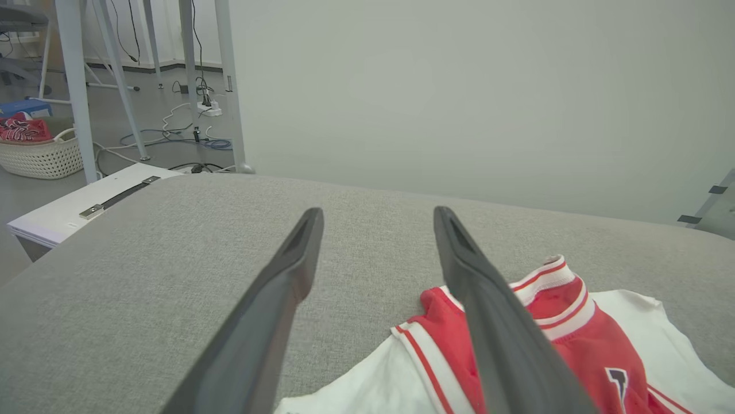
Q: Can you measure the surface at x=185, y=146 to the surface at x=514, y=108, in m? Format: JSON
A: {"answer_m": 1.394}
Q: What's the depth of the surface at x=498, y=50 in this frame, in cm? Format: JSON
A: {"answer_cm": 52.8}
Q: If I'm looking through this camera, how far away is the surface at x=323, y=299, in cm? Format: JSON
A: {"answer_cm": 25.3}
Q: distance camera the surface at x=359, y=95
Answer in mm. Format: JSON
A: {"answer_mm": 597}
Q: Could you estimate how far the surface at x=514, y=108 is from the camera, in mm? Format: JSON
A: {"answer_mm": 581}
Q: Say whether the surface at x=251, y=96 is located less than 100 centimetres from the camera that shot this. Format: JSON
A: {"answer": true}
